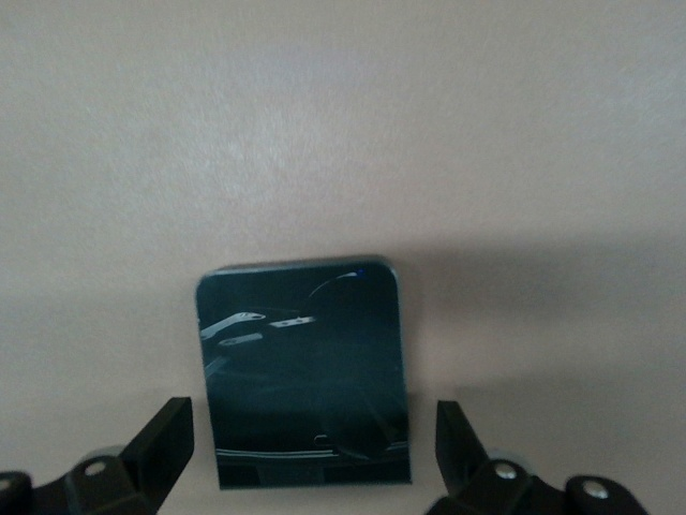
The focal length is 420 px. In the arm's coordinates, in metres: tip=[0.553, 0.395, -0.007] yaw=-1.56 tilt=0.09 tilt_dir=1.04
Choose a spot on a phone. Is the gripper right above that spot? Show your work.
Phone: at (306, 370)
Spot straight below the gripper: (318, 410)
Offset right in the picture: about -0.003 m
Offset up in the picture: about 0.022 m
Picture right, in the arm's axes = (cos(yaw), sin(yaw)) = (cos(-1.56), sin(-1.56)) = (0.011, -1.000)
Picture up, in the arm's axes = (-sin(yaw), cos(yaw)) = (1.000, 0.011)
Move = offset right * picture right + offset up * picture up = -0.003 * (0.011, -1.000) + 0.022 * (1.000, 0.011) = (0.022, 0.003) m
Target = tip + move = (0.553, 0.395) + (0.022, 0.003) = (0.575, 0.398) m
Length of the move = sqrt(0.022^2 + 0.003^2) = 0.022 m
Lined up (within 0.02 m)? 0.022 >= 0.02, so no
